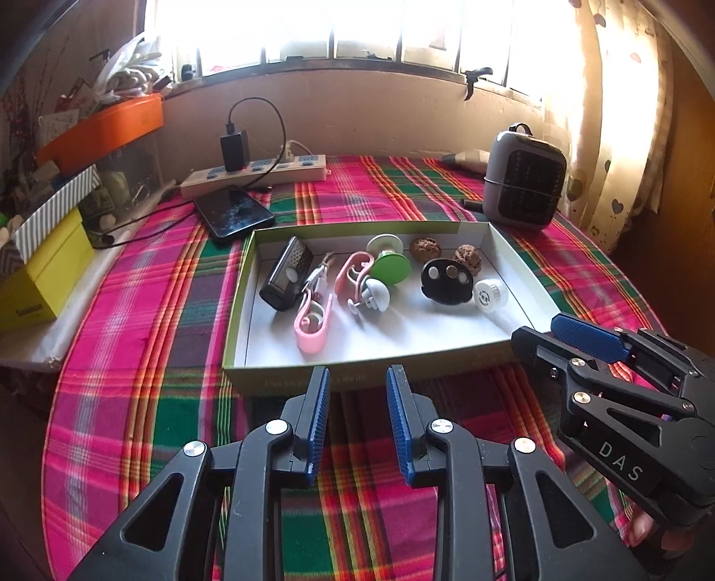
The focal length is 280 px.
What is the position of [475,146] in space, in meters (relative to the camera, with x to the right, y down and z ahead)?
(0.289, -0.386, 0.551)

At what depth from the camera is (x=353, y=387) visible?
0.164 metres

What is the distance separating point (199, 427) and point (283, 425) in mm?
112

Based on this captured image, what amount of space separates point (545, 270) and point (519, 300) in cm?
9.2

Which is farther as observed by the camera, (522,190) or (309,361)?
(522,190)

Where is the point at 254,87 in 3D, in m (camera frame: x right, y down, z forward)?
(-0.208, -0.435, 0.399)

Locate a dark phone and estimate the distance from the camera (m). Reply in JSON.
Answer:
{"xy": [233, 211], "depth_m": 0.315}

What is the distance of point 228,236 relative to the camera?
0.277 meters

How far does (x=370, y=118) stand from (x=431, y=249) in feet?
1.398

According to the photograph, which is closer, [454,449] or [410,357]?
[454,449]

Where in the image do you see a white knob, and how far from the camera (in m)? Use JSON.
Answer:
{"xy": [375, 292], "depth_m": 0.200}

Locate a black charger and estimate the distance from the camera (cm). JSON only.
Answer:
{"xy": [235, 151], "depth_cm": 36.7}

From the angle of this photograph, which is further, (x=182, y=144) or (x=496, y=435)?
(x=182, y=144)

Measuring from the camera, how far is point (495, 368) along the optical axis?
0.599 feet

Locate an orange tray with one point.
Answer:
(103, 126)

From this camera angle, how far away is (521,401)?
163 mm

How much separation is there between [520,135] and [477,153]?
0.753 feet

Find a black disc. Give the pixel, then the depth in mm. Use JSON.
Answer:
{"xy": [447, 281], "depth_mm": 221}

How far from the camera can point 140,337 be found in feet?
0.614

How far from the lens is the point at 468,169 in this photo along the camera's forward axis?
48.4 centimetres

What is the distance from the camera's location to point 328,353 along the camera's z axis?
18.8cm

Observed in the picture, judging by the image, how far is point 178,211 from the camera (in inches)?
13.90

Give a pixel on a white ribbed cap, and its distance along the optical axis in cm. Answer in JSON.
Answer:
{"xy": [490, 292], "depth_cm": 20.6}
